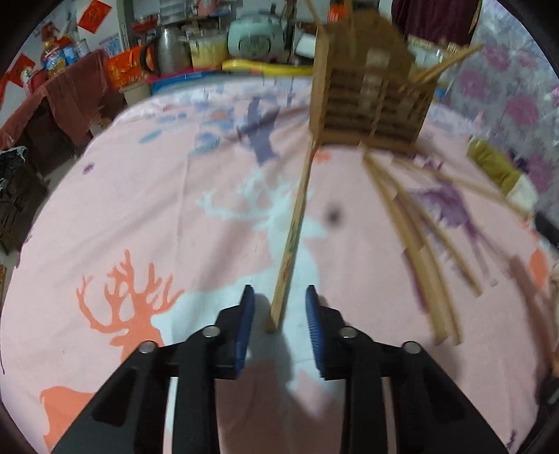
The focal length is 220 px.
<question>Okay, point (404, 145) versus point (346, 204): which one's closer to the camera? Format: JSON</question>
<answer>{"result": "point (346, 204)"}</answer>
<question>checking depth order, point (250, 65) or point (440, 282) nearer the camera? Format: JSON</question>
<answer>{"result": "point (440, 282)"}</answer>
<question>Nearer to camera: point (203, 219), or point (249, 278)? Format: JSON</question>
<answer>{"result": "point (249, 278)"}</answer>
